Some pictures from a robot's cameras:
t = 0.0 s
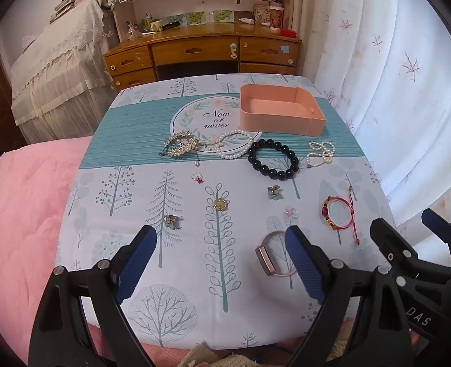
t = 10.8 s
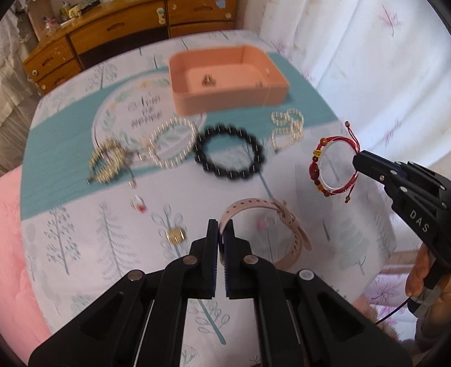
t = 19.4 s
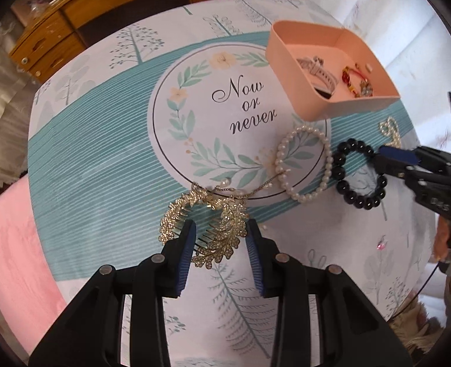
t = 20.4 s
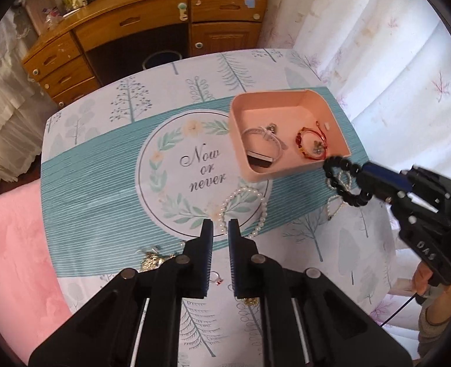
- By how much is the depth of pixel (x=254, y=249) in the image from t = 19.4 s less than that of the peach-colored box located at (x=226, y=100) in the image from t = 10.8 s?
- 15.0 cm
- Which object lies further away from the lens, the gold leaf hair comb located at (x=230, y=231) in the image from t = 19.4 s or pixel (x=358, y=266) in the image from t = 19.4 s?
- pixel (x=358, y=266) in the image from t = 19.4 s
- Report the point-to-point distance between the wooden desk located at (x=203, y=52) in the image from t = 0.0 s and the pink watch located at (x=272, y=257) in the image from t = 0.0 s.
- 101.0 cm
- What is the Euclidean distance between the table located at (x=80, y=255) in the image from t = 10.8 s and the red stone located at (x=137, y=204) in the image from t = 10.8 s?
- 12.2 cm
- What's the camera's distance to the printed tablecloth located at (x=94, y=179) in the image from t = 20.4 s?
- 23.6 cm
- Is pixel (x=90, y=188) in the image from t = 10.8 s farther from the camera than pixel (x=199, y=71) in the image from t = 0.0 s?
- no
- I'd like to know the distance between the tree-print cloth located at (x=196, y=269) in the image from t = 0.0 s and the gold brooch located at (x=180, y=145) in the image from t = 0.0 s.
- 23.0 cm
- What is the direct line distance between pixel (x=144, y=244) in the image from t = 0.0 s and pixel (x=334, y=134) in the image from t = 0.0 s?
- 42.9 cm
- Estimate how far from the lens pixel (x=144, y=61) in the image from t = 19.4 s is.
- 17.7 cm
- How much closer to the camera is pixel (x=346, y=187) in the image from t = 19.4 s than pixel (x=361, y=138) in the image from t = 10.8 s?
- 22.3 cm
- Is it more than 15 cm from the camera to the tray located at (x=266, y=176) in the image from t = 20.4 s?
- yes
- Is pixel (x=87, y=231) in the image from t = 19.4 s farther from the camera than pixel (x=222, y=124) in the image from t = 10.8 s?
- no
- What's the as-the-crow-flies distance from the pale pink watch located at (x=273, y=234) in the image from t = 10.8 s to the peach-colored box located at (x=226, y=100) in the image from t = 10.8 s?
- 19.7 cm
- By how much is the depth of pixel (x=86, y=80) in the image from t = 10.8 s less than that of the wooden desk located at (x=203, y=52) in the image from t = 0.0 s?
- 51.3 cm
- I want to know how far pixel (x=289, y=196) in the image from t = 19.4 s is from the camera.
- 16.4 cm
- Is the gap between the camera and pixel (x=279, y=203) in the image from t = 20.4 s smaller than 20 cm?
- no
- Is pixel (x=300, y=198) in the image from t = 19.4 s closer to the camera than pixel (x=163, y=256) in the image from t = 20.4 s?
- yes
